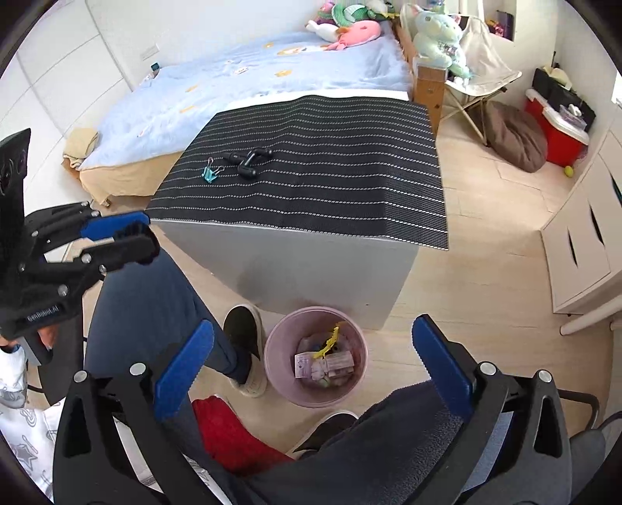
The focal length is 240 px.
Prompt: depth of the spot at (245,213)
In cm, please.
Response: 26.8

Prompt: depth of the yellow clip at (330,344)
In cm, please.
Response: 56.7

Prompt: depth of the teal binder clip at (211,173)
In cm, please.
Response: 30.9

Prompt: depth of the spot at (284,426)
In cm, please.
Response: 54.4

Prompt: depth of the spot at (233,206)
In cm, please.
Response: 27.9

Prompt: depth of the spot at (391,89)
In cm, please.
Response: 40.9

